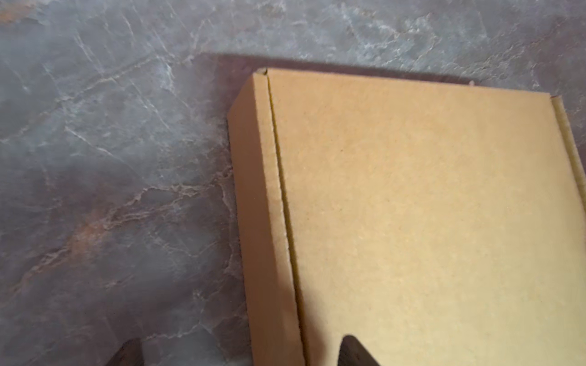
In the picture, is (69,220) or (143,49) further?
(143,49)

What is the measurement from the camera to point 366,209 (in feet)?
0.436

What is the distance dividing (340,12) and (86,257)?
0.201 metres

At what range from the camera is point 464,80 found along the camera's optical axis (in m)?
0.255

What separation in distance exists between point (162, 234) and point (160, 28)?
9.8 cm

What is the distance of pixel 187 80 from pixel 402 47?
0.516ft

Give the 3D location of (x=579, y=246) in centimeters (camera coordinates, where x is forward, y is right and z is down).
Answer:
(20.2, 15.6, 3.3)

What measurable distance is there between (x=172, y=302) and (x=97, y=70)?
10.5 cm

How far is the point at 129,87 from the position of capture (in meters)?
0.135

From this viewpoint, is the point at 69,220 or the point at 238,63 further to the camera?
the point at 238,63

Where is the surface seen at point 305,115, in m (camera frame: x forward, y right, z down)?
(0.128, 0.004, -0.026)

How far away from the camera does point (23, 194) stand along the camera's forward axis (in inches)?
4.21

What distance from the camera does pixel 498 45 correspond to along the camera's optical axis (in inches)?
11.25

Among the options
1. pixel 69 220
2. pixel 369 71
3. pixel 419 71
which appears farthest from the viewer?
pixel 419 71

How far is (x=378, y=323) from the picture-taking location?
124 mm

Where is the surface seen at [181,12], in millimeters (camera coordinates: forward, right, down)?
(156, -60, -85)

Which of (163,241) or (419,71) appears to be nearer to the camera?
(163,241)

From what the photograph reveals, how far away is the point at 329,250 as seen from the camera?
0.120m

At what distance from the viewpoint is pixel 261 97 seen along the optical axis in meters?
0.120

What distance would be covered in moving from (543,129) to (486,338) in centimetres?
12.8

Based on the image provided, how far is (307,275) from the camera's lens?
11.3cm

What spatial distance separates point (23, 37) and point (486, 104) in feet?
0.770

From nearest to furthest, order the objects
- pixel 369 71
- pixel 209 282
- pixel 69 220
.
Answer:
pixel 69 220 → pixel 209 282 → pixel 369 71
